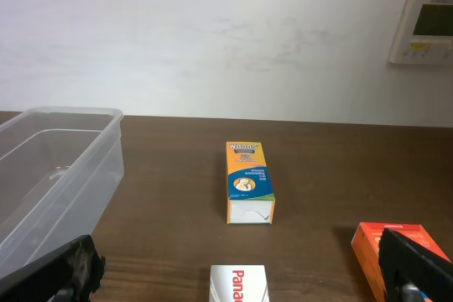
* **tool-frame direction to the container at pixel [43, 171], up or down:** down
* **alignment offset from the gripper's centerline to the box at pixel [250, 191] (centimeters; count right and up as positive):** [2.8, -11.4]
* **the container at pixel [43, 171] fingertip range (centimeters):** 41.1
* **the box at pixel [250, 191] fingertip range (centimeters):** 24.2
